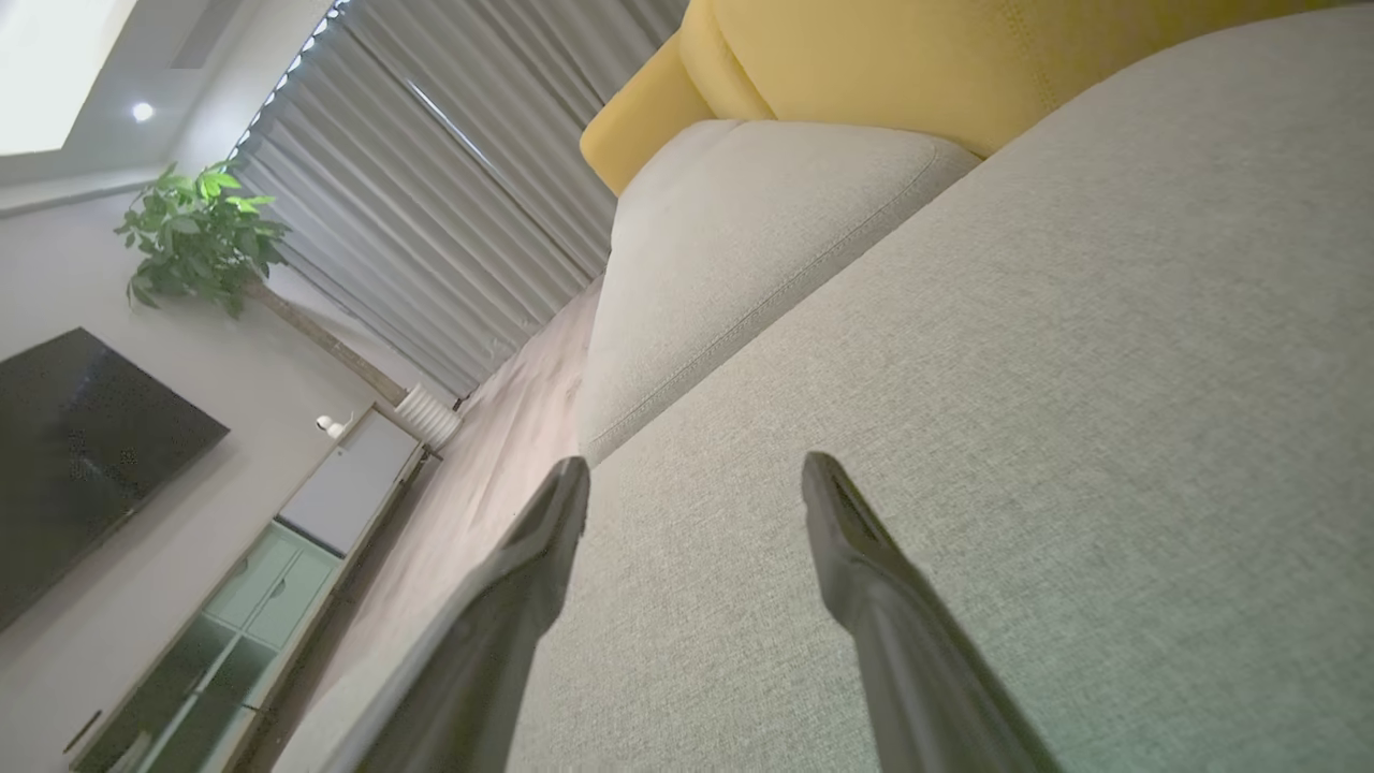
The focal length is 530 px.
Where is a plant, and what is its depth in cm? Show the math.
Pixel: (199, 231)
Edge pixels: (141, 302), (247, 196)
Apparent span = sqrt((247 - 141)^2 + (302 - 196)^2) = 150 px
Actual span ≈ 75.5 cm
Depth = focal length * actual span / apparent span = 530 * 75.5 / 150 = 266.8 cm
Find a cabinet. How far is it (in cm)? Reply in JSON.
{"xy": [279, 569], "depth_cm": 200.0}
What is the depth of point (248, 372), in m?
2.748
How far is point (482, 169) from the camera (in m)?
3.318
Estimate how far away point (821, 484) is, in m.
0.097
